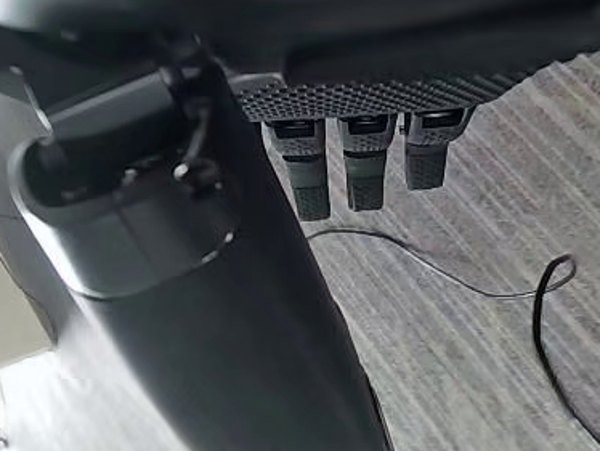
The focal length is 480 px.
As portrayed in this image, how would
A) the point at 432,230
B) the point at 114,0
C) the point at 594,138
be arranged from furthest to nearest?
the point at 432,230 → the point at 594,138 → the point at 114,0

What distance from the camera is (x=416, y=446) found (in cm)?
77.6

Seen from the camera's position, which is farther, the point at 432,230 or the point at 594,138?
the point at 432,230

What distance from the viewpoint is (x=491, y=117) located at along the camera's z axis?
59.8cm

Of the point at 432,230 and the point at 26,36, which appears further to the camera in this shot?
the point at 432,230

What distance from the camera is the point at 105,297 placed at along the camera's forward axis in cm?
6.2

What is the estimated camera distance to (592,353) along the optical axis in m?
0.573

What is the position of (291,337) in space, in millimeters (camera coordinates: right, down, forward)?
(-1, 16, 69)

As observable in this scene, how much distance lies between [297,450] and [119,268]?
0.040 meters

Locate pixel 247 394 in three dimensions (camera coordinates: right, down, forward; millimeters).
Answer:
(-8, 25, 69)

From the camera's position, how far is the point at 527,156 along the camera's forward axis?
0.580 meters

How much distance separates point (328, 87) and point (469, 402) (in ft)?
2.386

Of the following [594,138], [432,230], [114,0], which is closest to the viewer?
[114,0]

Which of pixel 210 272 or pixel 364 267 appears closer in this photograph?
pixel 210 272

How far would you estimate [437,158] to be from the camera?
0.475ft

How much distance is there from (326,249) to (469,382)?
30.9 cm

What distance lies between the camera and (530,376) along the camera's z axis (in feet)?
2.060

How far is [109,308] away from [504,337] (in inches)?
26.37

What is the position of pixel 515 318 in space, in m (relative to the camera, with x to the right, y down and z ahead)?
(0.288, 0.124, 0.627)

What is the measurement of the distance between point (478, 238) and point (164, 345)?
62.9 cm

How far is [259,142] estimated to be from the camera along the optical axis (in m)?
0.067

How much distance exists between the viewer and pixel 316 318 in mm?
72

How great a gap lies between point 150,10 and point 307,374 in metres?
0.051
